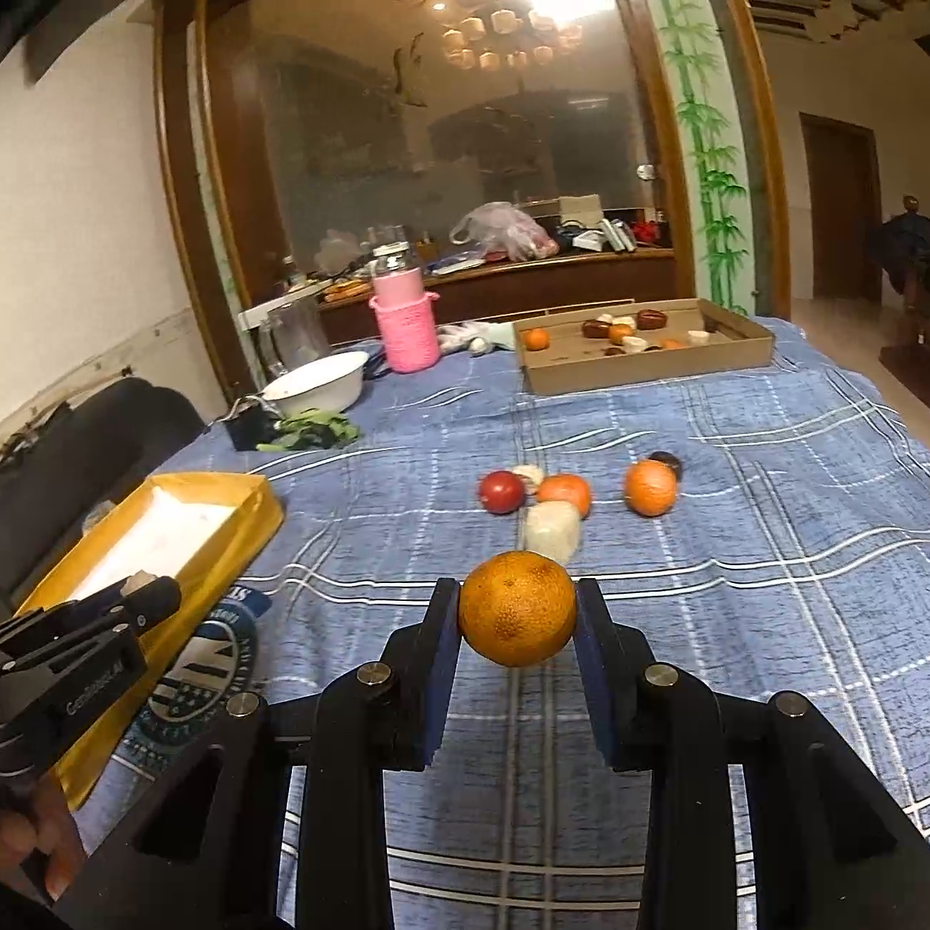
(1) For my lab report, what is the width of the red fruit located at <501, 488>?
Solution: 3.1cm
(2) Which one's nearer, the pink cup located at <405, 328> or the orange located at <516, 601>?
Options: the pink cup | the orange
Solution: the orange
